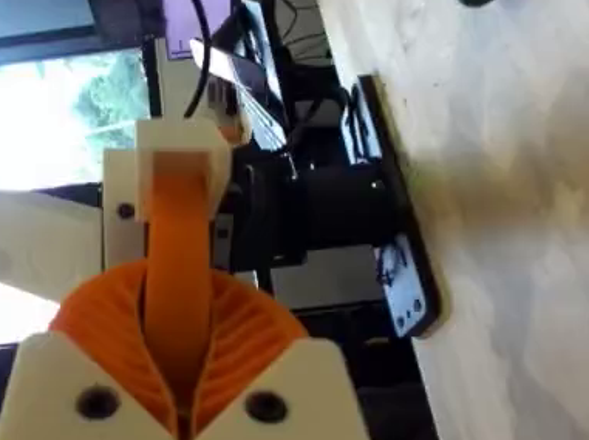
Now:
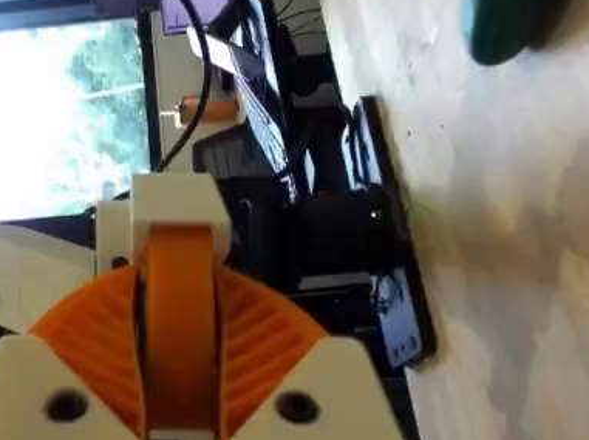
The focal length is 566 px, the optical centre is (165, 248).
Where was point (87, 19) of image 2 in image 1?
[93, 49]
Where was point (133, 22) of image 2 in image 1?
[138, 53]
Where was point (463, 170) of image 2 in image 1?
[457, 124]
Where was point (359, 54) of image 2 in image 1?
[355, 38]
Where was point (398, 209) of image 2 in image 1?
[398, 177]
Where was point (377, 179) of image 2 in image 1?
[377, 152]
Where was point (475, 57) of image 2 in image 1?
[461, 0]
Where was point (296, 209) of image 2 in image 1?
[298, 184]
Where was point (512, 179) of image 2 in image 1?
[504, 120]
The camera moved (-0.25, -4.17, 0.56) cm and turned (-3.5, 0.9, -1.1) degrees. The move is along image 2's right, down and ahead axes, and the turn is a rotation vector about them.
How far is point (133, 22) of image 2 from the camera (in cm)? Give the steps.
Match in image 1: (138, 53)
Lens distortion: small
Corrected for the turn = (138, 53) rotated by (3.5, -0.9, 1.1) degrees = (133, 13)
Disparity in y = 13 - 22 = -9 px, too small to triangulate
Depth by eye ≈ 224.7 cm
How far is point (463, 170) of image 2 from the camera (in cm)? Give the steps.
Match in image 1: (457, 124)
Lens distortion: small
Corrected for the turn = (457, 124) rotated by (3.5, -0.9, 1.1) degrees = (453, 94)
Disparity in y = 94 - 170 = -76 px
Pixels from centre = 94 - 248 = -154 px
Depth = (focal length · move down - pixels from centre · move ahead) / disparity = (566 · (-4.17) - (-154) · 0.56) / (-76) = (-2360.22 - (-86.24)) / (-76) = -2273.98 / (-76) = 29.9 cm
